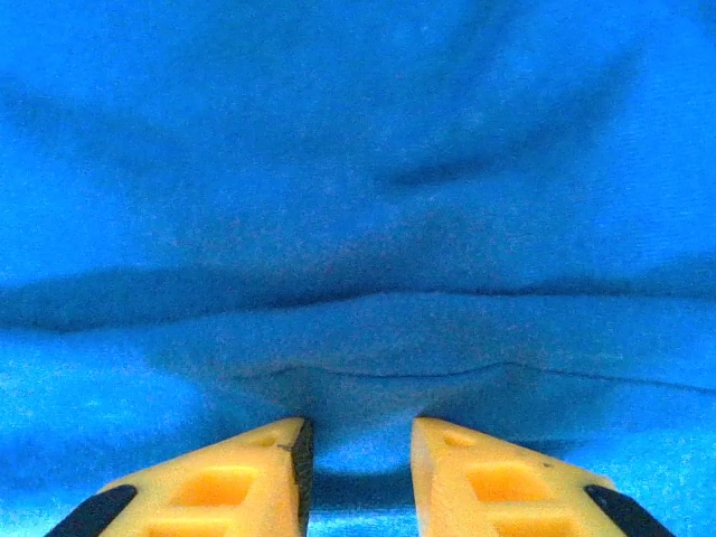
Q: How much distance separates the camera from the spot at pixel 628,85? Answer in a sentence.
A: I'd say 6.8 centimetres.
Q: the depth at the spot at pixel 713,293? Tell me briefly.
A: Approximately 7.9 centimetres.
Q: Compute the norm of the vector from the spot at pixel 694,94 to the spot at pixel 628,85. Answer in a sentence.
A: I'd say 1.0 centimetres.
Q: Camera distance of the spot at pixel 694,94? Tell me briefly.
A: Estimated at 6.6 centimetres.
